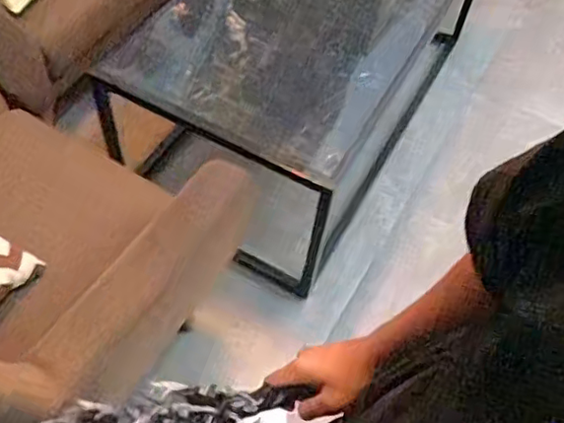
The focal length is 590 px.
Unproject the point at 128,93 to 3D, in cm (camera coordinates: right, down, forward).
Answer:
(-34.9, -26.9, 131.9)

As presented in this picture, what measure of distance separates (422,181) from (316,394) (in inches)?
47.59

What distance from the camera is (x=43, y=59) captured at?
161.4cm

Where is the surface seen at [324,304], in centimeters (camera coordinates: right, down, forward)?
(11.4, 24.8, 162.7)

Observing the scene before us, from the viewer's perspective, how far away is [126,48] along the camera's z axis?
1.463 metres

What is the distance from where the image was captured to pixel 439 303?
58.1cm

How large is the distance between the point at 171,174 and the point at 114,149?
0.623 ft

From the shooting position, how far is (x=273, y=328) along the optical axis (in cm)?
160.0

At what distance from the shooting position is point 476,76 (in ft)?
6.032

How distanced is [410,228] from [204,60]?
78.6cm

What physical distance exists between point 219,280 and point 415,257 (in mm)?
576

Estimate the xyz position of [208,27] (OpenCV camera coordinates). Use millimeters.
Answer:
(-179, -449, 1412)

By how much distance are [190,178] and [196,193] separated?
4.4 centimetres

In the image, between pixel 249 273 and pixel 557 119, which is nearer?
pixel 249 273

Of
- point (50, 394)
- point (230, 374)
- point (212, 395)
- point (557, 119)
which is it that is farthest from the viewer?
point (557, 119)

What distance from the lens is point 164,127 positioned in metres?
1.733

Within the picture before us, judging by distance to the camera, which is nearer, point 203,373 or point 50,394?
point 50,394

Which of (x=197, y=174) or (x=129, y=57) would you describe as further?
(x=197, y=174)

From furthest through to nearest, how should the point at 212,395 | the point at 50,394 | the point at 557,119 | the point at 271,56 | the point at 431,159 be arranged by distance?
the point at 557,119, the point at 431,159, the point at 271,56, the point at 50,394, the point at 212,395

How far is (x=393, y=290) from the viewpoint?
1.709 meters

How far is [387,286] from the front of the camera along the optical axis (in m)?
1.705

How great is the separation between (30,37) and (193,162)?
564mm

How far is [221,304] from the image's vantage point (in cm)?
162.0
